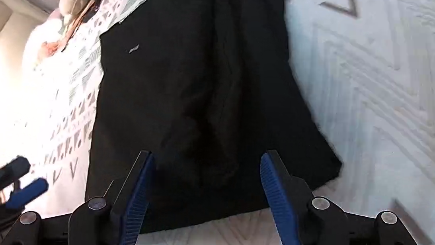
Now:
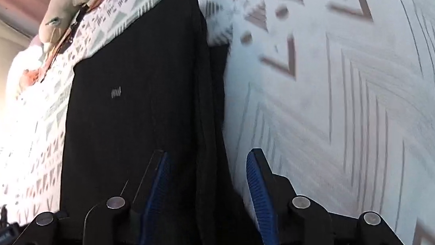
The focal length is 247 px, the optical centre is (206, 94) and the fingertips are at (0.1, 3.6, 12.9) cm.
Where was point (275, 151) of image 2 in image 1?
[349, 82]
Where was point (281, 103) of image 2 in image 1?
[349, 39]
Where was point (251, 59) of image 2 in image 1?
[313, 3]
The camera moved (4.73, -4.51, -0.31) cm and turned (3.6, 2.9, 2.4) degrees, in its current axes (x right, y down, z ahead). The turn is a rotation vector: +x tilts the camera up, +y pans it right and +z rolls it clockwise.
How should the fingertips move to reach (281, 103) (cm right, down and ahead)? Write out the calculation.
Match in image 1: (349, 39)
Lens distortion: too large to triangulate
Estimated depth ~ 18.3 cm
Right of the camera ~ 5.8 cm
Down from the camera ~ 0.7 cm
From the fingertips = (right, down, depth) - fingertips = (5.8, 0.7, 18.3) - (0.1, 3.6, 12.9) = (5.7, -2.9, 5.4) cm
Between the fingers? no
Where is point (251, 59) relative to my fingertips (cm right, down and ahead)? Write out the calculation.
Match in image 1: (313, 3)
Lens distortion: too large to triangulate
Estimated depth ~ 22.4 cm
Right of the camera ~ 4.2 cm
Down from the camera ~ -3.3 cm
From the fingertips = (right, down, depth) - fingertips = (4.2, -3.3, 22.4) - (0.1, 3.6, 12.9) = (4.1, -6.9, 9.5) cm
Between the fingers? no
